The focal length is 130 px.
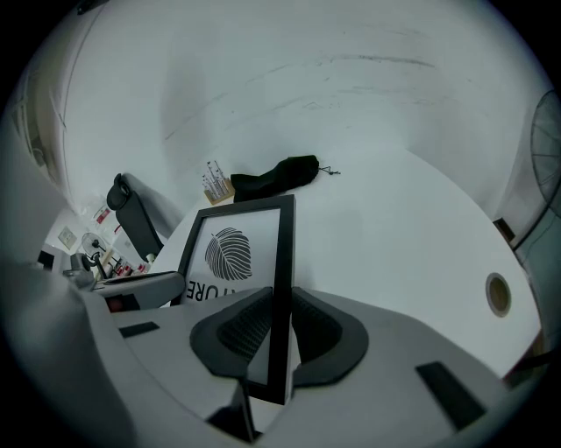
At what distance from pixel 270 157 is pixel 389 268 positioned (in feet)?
1.475

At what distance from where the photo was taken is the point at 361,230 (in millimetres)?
194

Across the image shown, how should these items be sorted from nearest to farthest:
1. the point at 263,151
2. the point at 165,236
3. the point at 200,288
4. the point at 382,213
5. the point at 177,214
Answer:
the point at 200,288 < the point at 382,213 < the point at 263,151 < the point at 177,214 < the point at 165,236

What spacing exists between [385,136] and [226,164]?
0.571 m

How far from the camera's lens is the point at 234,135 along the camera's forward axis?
390 millimetres

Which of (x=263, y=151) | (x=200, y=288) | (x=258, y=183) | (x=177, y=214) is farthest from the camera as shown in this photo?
(x=177, y=214)

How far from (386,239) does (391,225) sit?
32 millimetres

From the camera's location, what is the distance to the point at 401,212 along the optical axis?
187 millimetres

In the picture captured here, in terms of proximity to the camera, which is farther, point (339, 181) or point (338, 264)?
point (339, 181)

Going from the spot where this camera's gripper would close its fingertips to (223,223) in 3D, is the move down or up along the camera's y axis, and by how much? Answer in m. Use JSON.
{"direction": "up", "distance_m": 0.052}

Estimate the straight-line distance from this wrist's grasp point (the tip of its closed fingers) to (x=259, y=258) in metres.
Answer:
0.029

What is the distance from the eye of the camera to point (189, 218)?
0.471 meters

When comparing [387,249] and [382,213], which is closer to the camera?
[387,249]

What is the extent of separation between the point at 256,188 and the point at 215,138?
0.285 m

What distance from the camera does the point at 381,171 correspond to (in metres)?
0.284

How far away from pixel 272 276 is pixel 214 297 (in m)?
0.071

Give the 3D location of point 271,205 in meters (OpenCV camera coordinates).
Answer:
(-0.010, -0.019, 0.137)

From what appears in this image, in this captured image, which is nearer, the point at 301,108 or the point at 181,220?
the point at 301,108

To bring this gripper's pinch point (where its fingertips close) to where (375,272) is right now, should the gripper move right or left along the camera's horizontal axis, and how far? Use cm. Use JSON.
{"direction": "right", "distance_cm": 12.8}

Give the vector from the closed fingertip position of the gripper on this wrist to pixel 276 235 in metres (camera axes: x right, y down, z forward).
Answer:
(0.002, -0.041, 0.020)

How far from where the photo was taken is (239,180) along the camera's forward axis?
1.374ft

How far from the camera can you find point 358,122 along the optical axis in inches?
12.42

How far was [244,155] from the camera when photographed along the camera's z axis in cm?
43.7

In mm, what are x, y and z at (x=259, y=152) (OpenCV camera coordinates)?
(-74, -245, 426)

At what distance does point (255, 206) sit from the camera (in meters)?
0.140

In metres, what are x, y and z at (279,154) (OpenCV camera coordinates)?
(-0.007, -0.235, 0.423)

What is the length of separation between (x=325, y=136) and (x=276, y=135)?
0.514ft
